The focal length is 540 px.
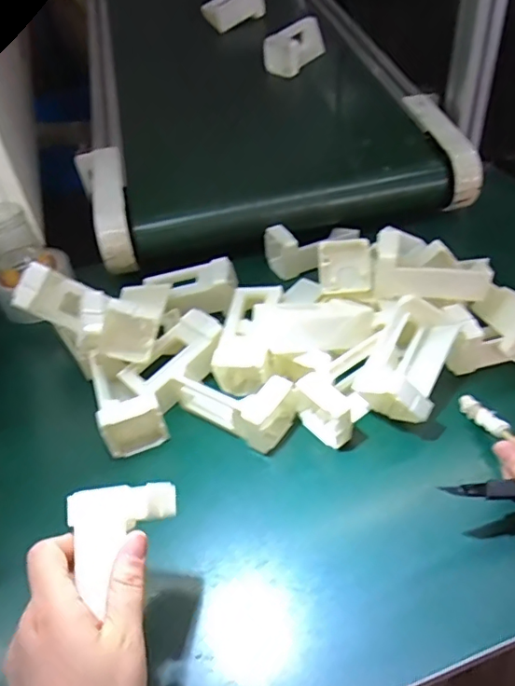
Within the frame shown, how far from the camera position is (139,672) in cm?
27.5

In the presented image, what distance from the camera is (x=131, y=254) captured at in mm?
633

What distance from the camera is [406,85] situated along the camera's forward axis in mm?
757

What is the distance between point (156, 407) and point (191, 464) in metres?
0.06

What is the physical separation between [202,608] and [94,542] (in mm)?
120

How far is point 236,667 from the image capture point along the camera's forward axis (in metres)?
0.36

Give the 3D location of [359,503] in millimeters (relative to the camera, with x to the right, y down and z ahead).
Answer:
(84, 132, 440)

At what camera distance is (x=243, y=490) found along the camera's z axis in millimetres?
463

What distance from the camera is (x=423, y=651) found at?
36.1cm

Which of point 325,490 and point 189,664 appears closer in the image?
point 189,664

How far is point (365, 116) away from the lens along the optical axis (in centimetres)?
74.7

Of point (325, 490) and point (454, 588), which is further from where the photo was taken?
point (325, 490)

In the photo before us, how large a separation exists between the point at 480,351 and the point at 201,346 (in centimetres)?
26.8

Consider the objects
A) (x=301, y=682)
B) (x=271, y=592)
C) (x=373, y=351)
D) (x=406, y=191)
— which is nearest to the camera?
(x=301, y=682)

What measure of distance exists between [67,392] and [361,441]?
1.478 ft

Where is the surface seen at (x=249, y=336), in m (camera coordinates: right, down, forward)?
(-0.008, -0.007, 0.522)

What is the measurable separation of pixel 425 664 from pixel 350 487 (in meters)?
0.14

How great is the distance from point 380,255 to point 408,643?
1.061 feet

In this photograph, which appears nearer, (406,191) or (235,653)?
(235,653)

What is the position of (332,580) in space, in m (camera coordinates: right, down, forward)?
(0.056, 0.177, 0.400)

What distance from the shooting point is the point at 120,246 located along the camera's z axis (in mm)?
626

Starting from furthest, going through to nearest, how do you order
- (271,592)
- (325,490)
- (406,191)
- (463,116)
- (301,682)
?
(463,116)
(406,191)
(325,490)
(271,592)
(301,682)

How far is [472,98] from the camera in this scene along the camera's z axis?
719 millimetres
